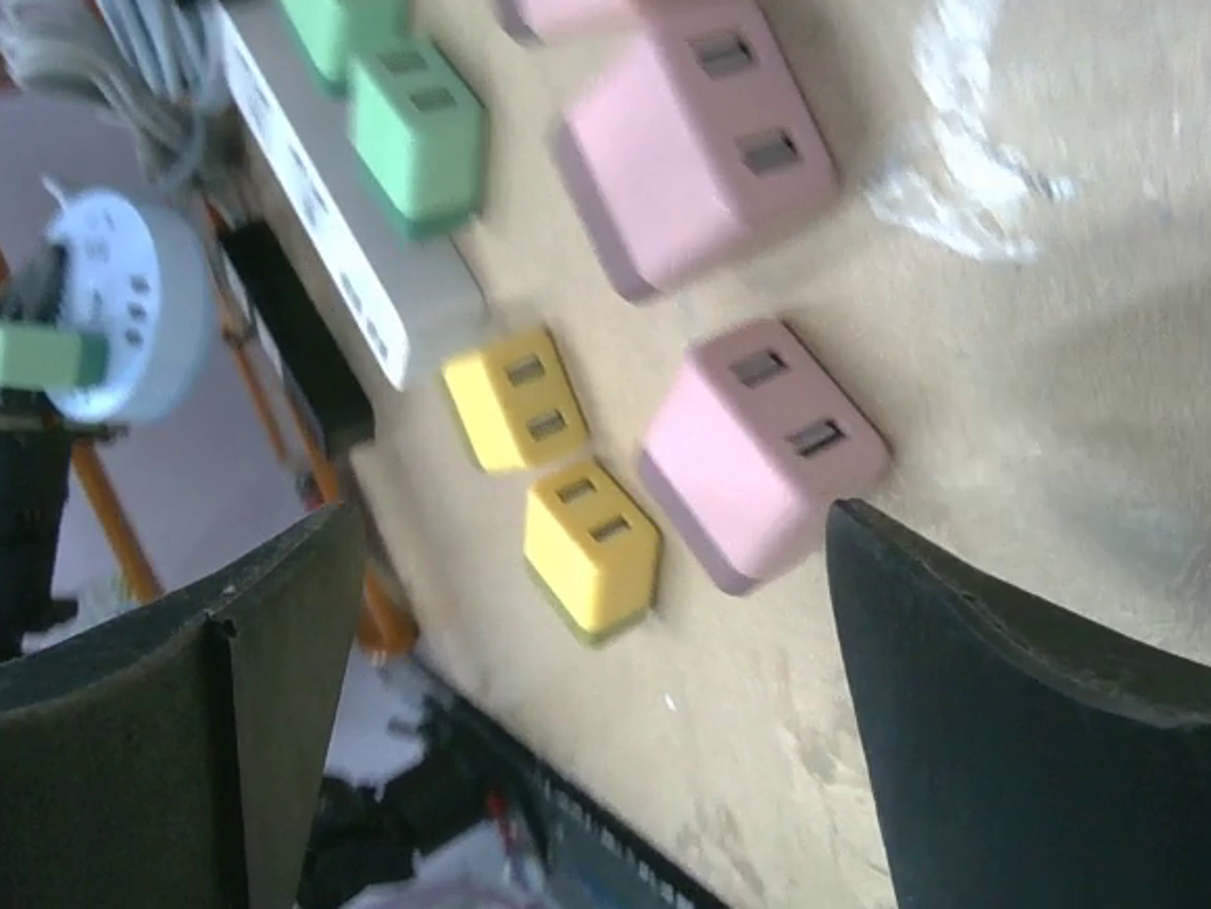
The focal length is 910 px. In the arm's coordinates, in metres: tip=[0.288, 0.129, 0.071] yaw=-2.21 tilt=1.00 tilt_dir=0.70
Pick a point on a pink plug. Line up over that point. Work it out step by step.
Pink plug: at (761, 445)
Spot straight below the gripper: (798, 419)
Gap right in the image: about -0.002 m
Gap up in the image: about -0.004 m
Image right, in the arm's axes = (cos(yaw), sin(yaw)) = (cos(-2.21), sin(-2.21)) = (-0.597, -0.803)
Image up, in the arm's axes = (-sin(yaw), cos(yaw)) = (0.803, -0.597)
Move = gap right * image right + gap up * image up = -0.002 * (-0.597, -0.803) + (-0.004) * (0.803, -0.597) = (-0.002, 0.004) m
New position = tip + move = (0.288, 0.129) + (-0.002, 0.004) = (0.286, 0.133) m
Distance to move = sqrt((-0.002)^2 + 0.004^2) = 0.004 m
Already lined up (within 0.02 m)? 0.004 < 0.02, so yes
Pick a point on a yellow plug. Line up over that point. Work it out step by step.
Yellow plug: at (590, 543)
Spot straight below the gripper: (798, 419)
Gap right in the image: about -0.065 m
Gap up in the image: about -0.091 m
Image right, in the arm's axes = (cos(yaw), sin(yaw)) = (cos(-2.21), sin(-2.21)) = (-0.597, -0.803)
Image up, in the arm's axes = (-sin(yaw), cos(yaw)) = (0.803, -0.597)
Move = gap right * image right + gap up * image up = -0.065 * (-0.597, -0.803) + (-0.091) * (0.803, -0.597) = (-0.034, 0.107) m
New position = tip + move = (0.288, 0.129) + (-0.034, 0.107) = (0.254, 0.236) m
Distance to move = sqrt((-0.034)^2 + 0.107^2) = 0.112 m
Already lined up (within 0.02 m)? 0.112 >= 0.02, so no
